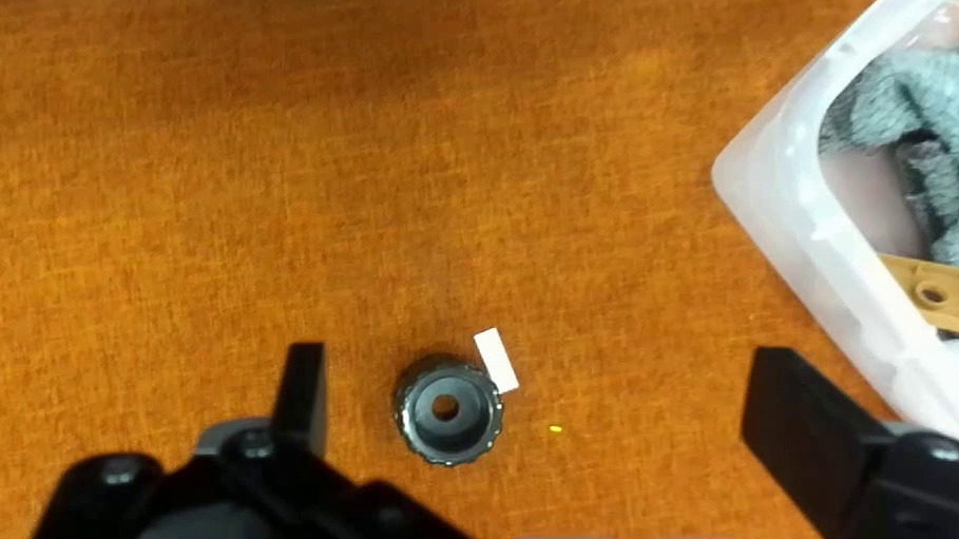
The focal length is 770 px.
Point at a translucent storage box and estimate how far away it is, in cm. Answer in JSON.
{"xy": [811, 197], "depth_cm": 31.1}
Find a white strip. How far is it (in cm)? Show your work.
Location: (487, 340)
Edge pixels: (484, 331), (508, 391)
Span in the image = sqrt((508 - 484)**2 + (391 - 331)**2) = 65 px
Real span ~ 3.7 cm
Depth = focal length * real span / span in the image = 770 * 3.7 / 65 = 43.8 cm
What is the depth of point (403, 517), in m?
0.09
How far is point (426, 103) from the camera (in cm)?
43.8
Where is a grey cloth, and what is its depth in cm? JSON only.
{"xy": [957, 104], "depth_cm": 38.5}
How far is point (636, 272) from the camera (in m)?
0.45
